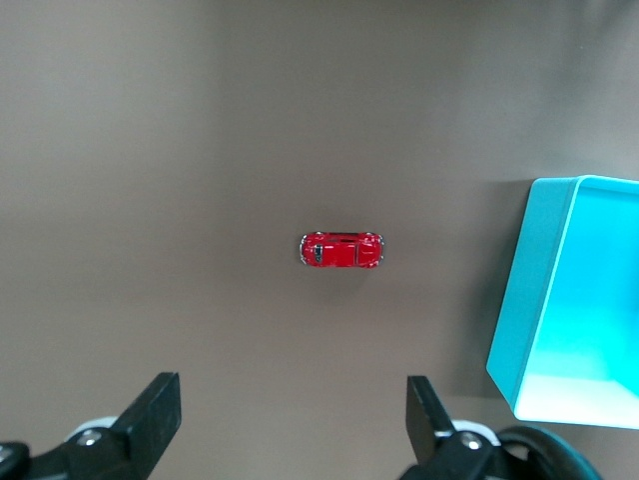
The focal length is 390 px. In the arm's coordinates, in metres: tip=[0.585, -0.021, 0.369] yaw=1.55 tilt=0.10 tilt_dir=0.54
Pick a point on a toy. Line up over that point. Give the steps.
Toy: at (341, 250)
Spot straight below the gripper: (296, 230)
Offset right in the image ≈ 0.058 m
Offset up in the image ≈ -0.022 m
Image right, in the arm's axes = (cos(yaw), sin(yaw)) = (cos(1.55), sin(1.55)) = (0.021, 1.000)
Image up, in the arm's axes = (-sin(yaw), cos(yaw)) = (-1.000, 0.021)
Move = offset right × image right + offset up × image up = 0.058 × (0.021, 1.000) + (-0.022) × (-1.000, 0.021) = (0.023, 0.058) m
Target = tip + move = (0.585, -0.021) + (0.023, 0.058) = (0.608, 0.037) m
Distance to move = √(0.023² + 0.058²) = 0.062 m
Lined up already (within 0.02 m)? 0.062 ≥ 0.02, so no
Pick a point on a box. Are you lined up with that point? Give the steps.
Box: at (539, 280)
Spot straight below the gripper: (296, 230)
Offset right in the image ≈ 0.301 m
Offset up in the image ≈ -0.057 m
Image right, in the arm's axes = (cos(yaw), sin(yaw)) = (cos(1.55), sin(1.55)) = (0.021, 1.000)
Image up, in the arm's axes = (-sin(yaw), cos(yaw)) = (-1.000, 0.021)
Move = offset right × image right + offset up × image up = 0.301 × (0.021, 1.000) + (-0.057) × (-1.000, 0.021) = (0.063, 0.300) m
Target = tip + move = (0.585, -0.021) + (0.063, 0.300) = (0.648, 0.279) m
Distance to move = √(0.063² + 0.300²) = 0.307 m
Lined up (within 0.02 m)? 0.307 ≥ 0.02, so no
